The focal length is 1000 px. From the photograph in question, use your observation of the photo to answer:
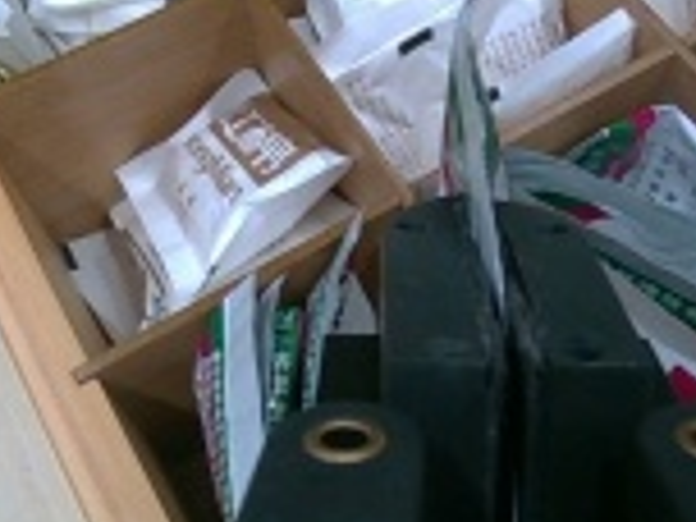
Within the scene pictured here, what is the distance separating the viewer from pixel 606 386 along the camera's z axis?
0.244 feet

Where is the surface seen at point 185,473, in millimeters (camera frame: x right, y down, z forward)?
(-36, 48, 227)

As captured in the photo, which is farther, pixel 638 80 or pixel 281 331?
pixel 638 80

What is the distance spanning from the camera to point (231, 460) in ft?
0.554

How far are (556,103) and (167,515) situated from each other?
11.1 centimetres

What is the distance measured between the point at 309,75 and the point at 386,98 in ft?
0.101

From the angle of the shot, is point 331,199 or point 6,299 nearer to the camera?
point 6,299

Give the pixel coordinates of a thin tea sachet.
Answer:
[473, 125]

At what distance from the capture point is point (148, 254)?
0.240 meters

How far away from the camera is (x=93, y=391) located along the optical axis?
7.24 inches

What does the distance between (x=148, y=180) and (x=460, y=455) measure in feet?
0.623

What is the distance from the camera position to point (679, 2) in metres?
0.245

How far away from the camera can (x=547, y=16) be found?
0.237 m

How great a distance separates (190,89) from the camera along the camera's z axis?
247 mm

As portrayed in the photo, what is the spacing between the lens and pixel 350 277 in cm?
20.1

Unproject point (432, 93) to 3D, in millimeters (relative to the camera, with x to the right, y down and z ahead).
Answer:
(20, -39, 233)

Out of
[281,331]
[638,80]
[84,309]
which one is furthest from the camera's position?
[84,309]
